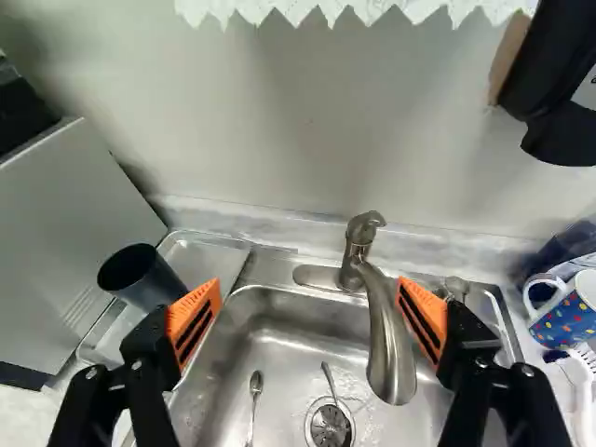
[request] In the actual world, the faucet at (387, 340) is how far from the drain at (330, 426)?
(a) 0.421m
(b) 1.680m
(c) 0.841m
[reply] a
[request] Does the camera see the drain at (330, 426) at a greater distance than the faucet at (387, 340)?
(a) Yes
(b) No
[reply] a
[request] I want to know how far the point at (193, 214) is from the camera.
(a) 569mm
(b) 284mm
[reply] a
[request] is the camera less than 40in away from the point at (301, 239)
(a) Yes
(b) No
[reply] a
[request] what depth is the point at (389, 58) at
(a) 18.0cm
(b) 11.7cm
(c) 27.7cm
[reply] c
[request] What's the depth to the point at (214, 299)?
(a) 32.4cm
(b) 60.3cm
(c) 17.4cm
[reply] c
